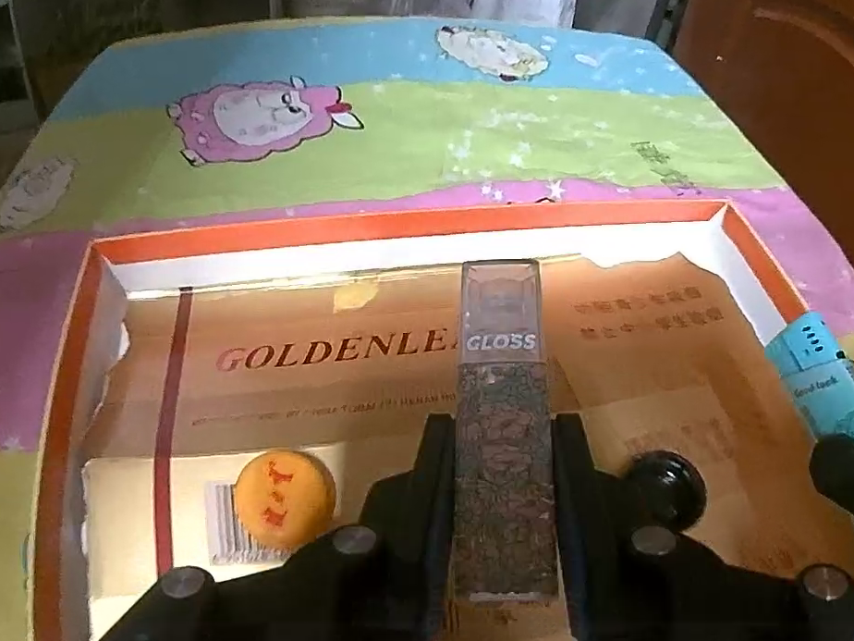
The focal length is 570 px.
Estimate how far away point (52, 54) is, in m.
1.20
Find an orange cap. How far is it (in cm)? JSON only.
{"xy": [285, 494], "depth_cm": 15.1}
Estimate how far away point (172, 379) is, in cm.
18.7
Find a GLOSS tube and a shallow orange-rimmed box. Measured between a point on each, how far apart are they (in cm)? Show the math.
GLOSS tube: pixel (505, 425), depth ≈ 11.4 cm
Shallow orange-rimmed box: pixel (412, 223), depth ≈ 23.3 cm
Offset across the image ≈ 6.6 cm
Depth offset = 23.3 − 11.4 = 11.9 cm
Total distance = √(offset across the image² + depth offset²) = √(6.6² + 11.9²) = 13.6 cm
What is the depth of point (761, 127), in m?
0.79
